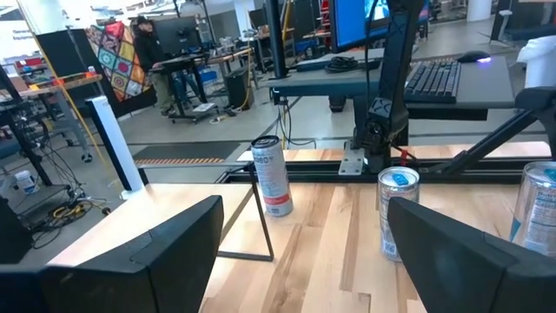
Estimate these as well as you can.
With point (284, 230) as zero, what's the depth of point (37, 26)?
roughly 3.339 metres
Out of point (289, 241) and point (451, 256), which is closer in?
point (451, 256)
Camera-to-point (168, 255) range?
roughly 0.065 metres
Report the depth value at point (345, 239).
roughly 0.476 metres
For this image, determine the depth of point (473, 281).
roughly 0.065 metres
